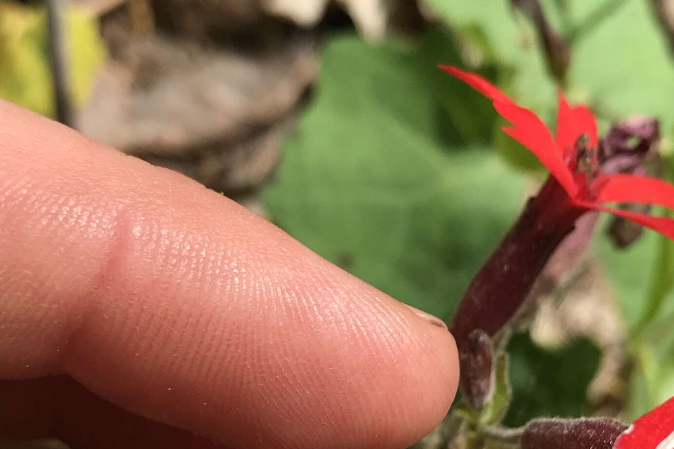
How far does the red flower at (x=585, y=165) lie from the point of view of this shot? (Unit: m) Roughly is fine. 0.09 meters
